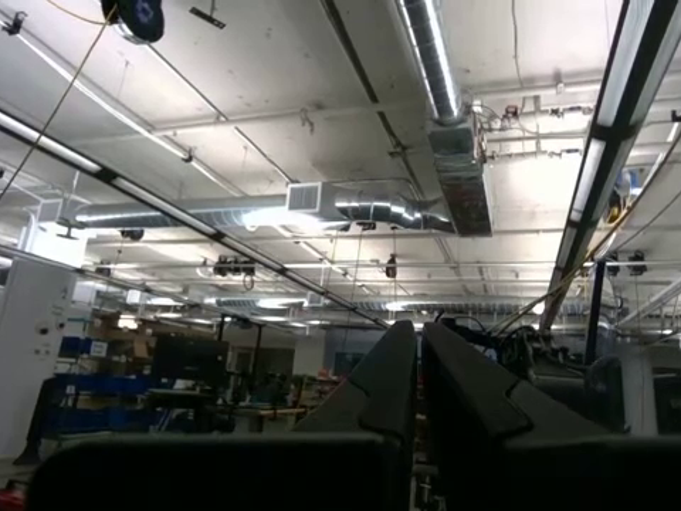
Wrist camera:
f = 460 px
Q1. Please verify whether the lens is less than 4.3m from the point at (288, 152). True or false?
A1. true

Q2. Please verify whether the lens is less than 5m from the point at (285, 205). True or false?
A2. true

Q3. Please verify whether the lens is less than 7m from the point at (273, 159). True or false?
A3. true

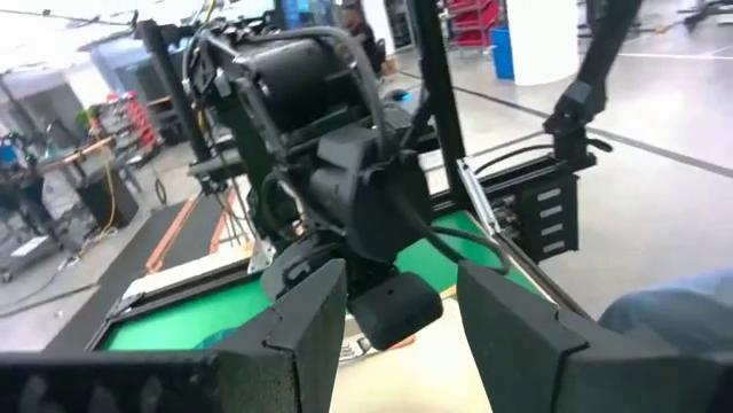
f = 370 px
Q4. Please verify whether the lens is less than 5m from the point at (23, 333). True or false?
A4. true

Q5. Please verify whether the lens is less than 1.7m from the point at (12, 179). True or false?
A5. false

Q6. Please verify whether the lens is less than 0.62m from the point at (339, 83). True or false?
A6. true

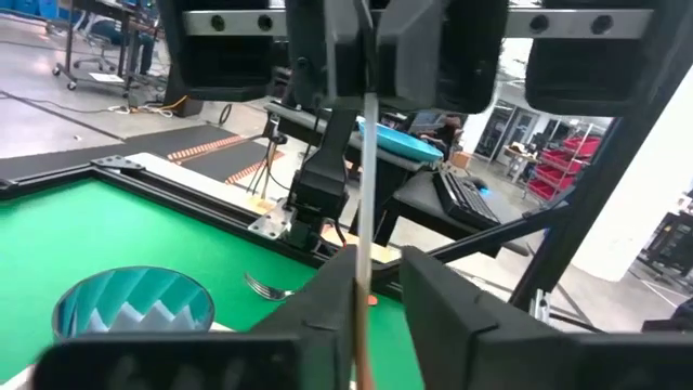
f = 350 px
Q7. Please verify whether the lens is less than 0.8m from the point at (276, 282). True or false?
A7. true

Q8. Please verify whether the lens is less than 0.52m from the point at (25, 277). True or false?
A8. true

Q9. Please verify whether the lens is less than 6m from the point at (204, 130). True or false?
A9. true

